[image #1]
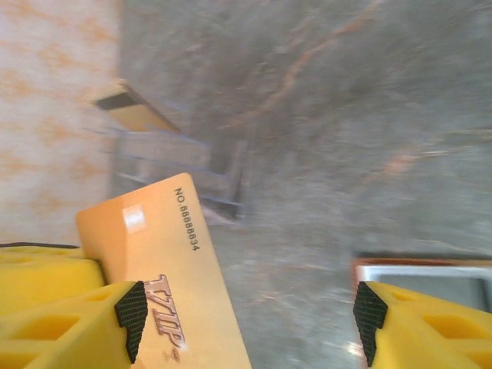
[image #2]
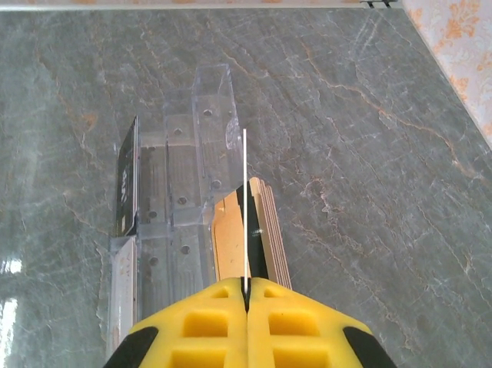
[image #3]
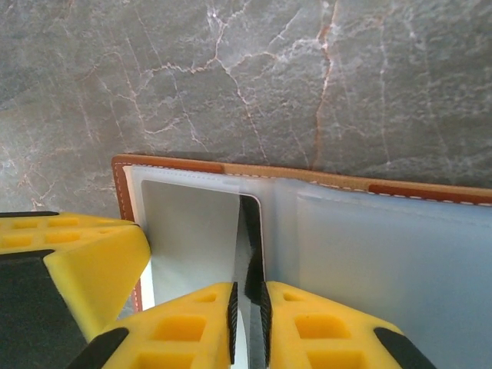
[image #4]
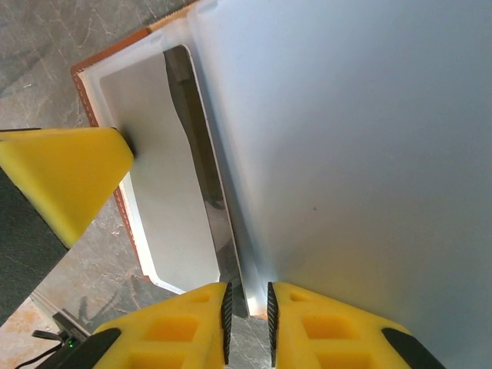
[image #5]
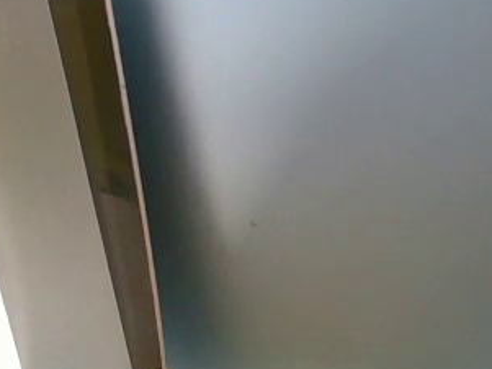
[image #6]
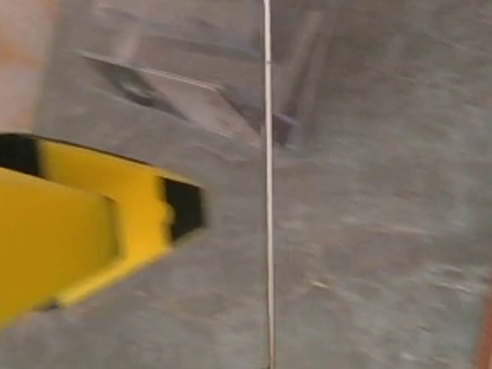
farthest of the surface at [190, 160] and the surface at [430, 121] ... the surface at [190, 160]
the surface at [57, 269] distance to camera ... 0.133 m
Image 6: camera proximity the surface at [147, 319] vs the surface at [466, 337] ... the surface at [466, 337]
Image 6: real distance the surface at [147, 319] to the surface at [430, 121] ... 0.244 m
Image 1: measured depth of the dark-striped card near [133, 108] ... 0.225 m
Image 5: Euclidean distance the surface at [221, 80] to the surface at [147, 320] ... 0.041 m
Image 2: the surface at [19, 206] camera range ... 0.250 m
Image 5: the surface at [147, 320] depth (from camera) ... 0.101 m
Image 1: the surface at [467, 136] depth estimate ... 0.151 m
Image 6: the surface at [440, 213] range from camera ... 0.264 m
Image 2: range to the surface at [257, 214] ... 0.151 m
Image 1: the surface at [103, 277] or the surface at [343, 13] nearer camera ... the surface at [103, 277]
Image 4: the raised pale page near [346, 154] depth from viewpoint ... 0.068 m
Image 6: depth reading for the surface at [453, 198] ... 0.260 m
